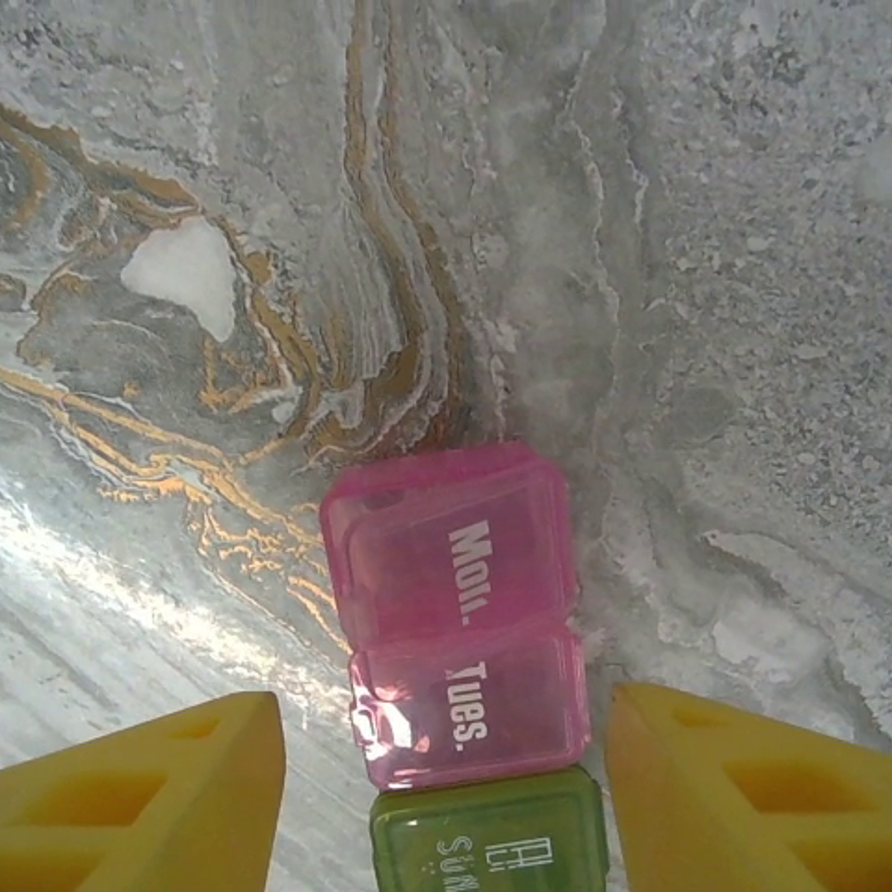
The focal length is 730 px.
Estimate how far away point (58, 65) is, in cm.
12.1
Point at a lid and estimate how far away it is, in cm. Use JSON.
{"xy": [523, 835], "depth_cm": 12.7}
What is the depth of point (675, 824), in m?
0.07
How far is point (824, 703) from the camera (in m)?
0.15
